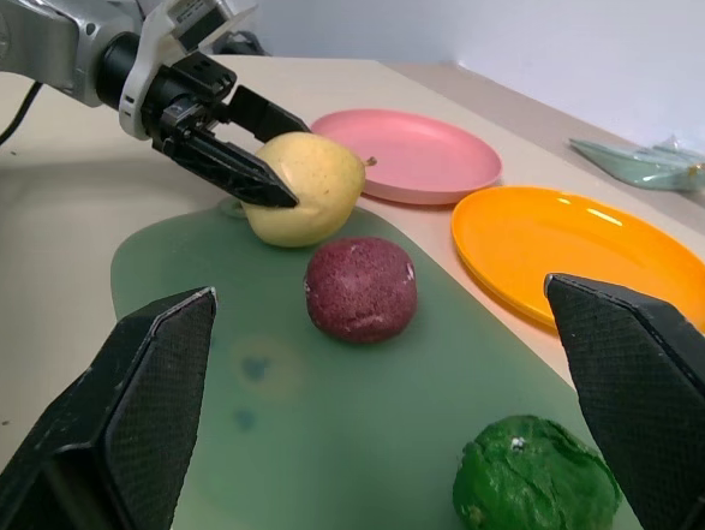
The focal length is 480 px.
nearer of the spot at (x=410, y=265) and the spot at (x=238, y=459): the spot at (x=238, y=459)
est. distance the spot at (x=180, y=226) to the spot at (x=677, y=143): 648 millimeters
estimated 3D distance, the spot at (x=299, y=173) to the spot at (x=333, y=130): 243 millimeters
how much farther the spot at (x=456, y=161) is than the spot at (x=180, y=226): 163 millimeters
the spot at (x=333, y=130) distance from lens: 516 millimeters
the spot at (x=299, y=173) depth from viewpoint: 290 millimeters
